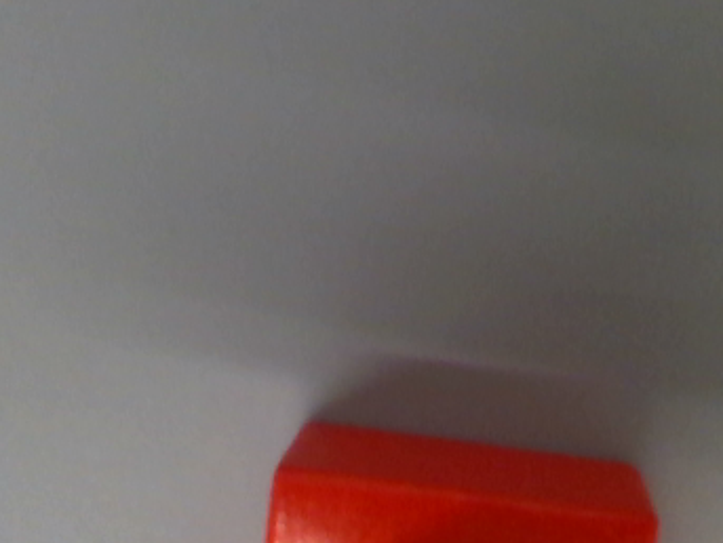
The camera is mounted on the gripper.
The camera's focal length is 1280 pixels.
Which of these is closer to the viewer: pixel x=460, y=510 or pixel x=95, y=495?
pixel x=460, y=510
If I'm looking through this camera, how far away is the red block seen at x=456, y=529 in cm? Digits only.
14.7
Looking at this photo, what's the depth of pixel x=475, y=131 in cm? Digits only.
16.1
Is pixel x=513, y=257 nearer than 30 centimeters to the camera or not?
Yes
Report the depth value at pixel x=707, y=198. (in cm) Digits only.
15.9
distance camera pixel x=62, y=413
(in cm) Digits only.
17.2
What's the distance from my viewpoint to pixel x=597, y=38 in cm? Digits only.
15.8
